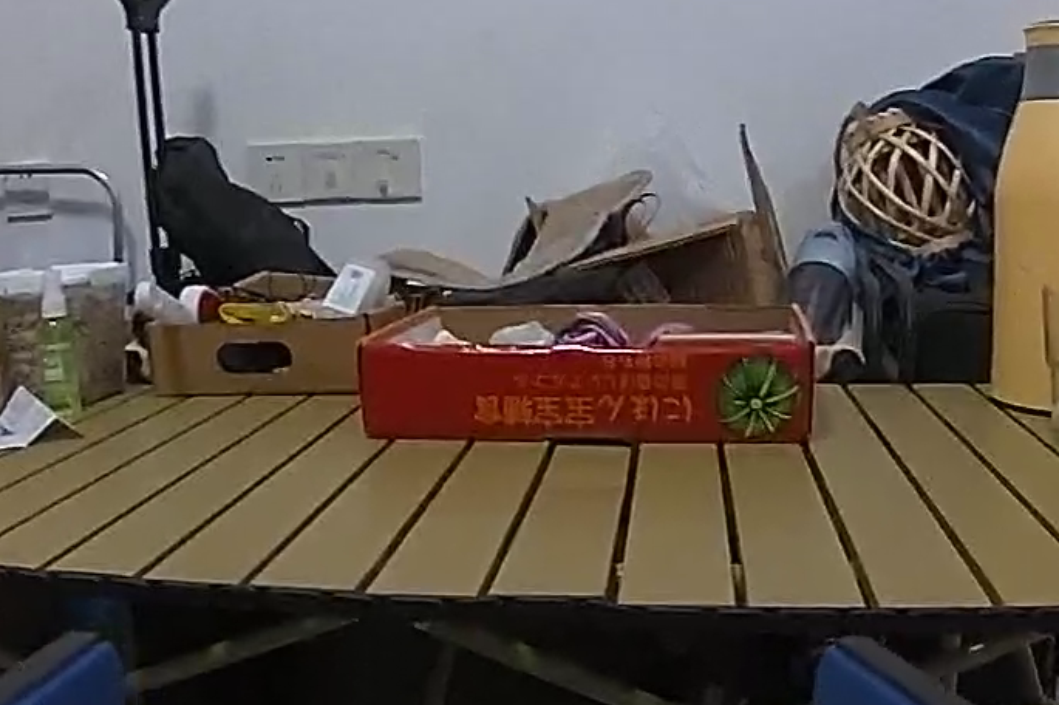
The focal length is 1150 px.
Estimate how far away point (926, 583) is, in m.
0.511
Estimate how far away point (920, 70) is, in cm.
147.9
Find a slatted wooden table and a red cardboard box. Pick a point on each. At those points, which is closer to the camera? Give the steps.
Slatted wooden table: at (623, 514), depth ≈ 65.5 cm
Red cardboard box: at (586, 388), depth ≈ 81.2 cm
Depths: 65.5 < 81.2
Closer: slatted wooden table
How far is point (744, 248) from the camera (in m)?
1.178
